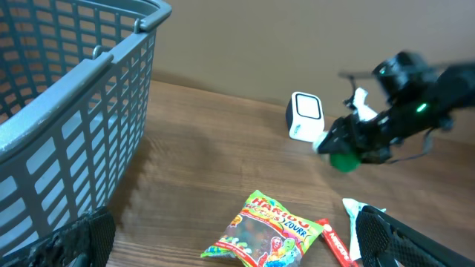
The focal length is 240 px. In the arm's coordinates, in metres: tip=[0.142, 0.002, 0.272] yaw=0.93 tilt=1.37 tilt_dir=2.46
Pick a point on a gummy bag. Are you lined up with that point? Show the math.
Gummy bag: pixel (268, 237)
Spot straight below the gripper: below the picture
Error right in the picture ≈ 0.105 m
Error up in the picture ≈ 0.137 m
Picture right, in the arm's axes = (cos(yaw), sin(yaw)) = (cos(0.93), sin(0.93)) = (0.598, 0.802)
Picture up, in the arm's axes = (-sin(yaw), cos(yaw)) = (-0.802, 0.598)
Move = error right × picture right + error up × picture up = 0.105 × (0.598, 0.802) + 0.137 × (-0.802, 0.598) = (-0.047, 0.166) m
Target = tip + move = (0.142, 0.002) + (-0.047, 0.166) = (0.095, 0.168) m
Distance to move = √((-0.047)² + 0.166²) = 0.173 m
Lined up (within 0.02 m)? 0.173 ≥ 0.02, so no
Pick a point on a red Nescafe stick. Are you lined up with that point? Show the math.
Red Nescafe stick: pixel (332, 238)
Spot straight below the gripper: below the picture
Error right in the picture ≈ 0.235 m
Error up in the picture ≈ 0.168 m
Picture right, in the arm's axes = (cos(yaw), sin(yaw)) = (cos(0.93), sin(0.93)) = (0.598, 0.802)
Picture up, in the arm's axes = (-sin(yaw), cos(yaw)) = (-0.802, 0.598)
Move = error right × picture right + error up × picture up = 0.235 × (0.598, 0.802) + 0.168 × (-0.802, 0.598) = (0.006, 0.289) m
Target = tip + move = (0.142, 0.002) + (0.006, 0.289) = (0.148, 0.291) m
Distance to move = √(0.006² + 0.289²) = 0.289 m
Lined up (within 0.02 m)? 0.289 ≥ 0.02, so no
